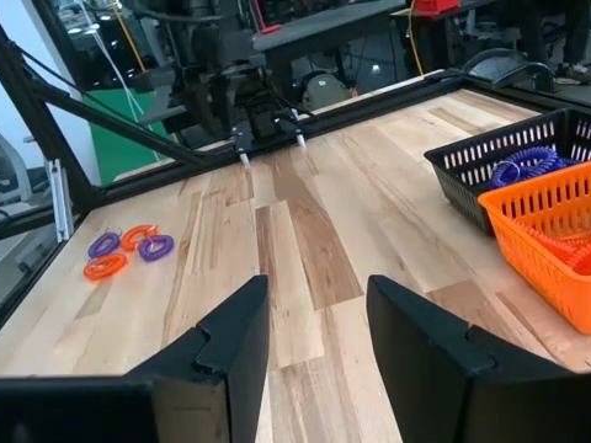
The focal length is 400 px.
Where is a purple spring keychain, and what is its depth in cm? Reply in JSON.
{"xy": [154, 246], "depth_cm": 51.5}
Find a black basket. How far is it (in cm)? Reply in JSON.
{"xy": [584, 135], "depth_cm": 38.0}
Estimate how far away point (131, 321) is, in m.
0.399
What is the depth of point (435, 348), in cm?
6.9
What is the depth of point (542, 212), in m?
0.309
